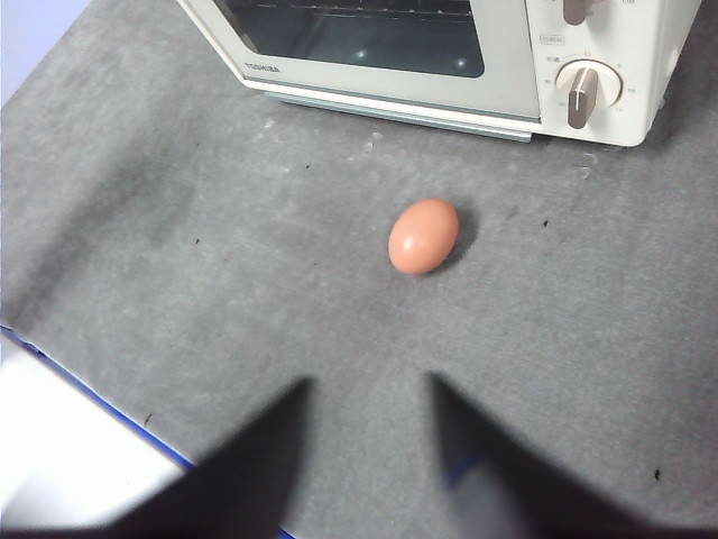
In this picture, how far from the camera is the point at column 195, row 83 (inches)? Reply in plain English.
It's 22.7 inches away.
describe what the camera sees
A brownish-orange egg sits on a grey surface in front of a white Toshiba toaster oven, with blurry dark gripper fingers at the bottom edge.
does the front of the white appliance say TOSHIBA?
Yes, it says TOSHIBA.
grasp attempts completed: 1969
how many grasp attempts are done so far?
1969 grasp attempts have been completed.
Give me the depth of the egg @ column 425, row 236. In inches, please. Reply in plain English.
13.3 inches or so.
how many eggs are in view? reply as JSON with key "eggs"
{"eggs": 1}
